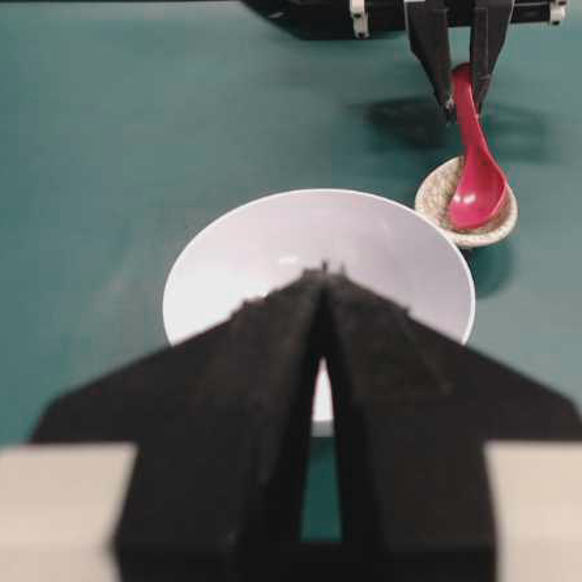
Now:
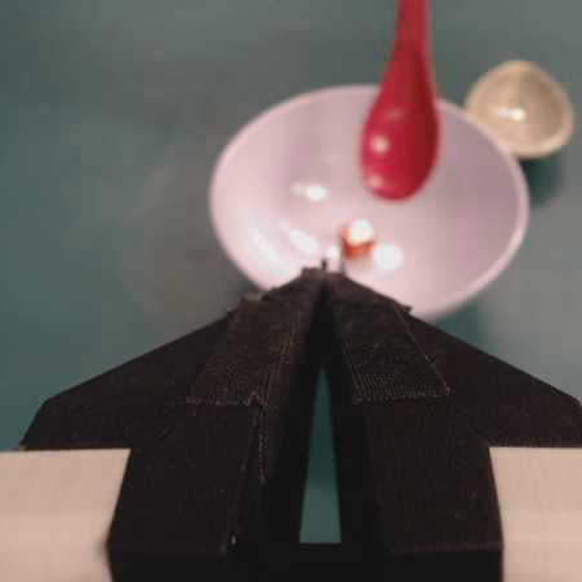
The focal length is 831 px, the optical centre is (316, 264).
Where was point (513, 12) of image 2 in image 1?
hidden
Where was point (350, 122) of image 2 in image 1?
[300, 222]
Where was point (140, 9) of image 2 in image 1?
[92, 122]
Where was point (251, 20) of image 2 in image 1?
[202, 126]
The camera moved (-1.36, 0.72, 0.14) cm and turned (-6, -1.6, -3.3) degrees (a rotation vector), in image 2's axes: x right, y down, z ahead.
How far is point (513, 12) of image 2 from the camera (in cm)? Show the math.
Same point in image 1: hidden, so can't triangulate
Depth ≈ 63.7 cm
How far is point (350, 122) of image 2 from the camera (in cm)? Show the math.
Same point in image 1: (300, 222)
Lens distortion: small
Without the rotation = (300, 222) rotated by (6, 1.6, 3.3) degrees = (328, 134)
Disparity in x = 328 - 350 = -22 px
Pixels from centre = 328 - 316 = 12 px
Depth = (focal length · move right - pixels from centre · move ahead) / disparity = (831 · (-1.36) - 12 · 0.14) / (-22) = (-1130.16 - 1.68) / (-22) = -1131.84 / (-22) = 51.4 cm
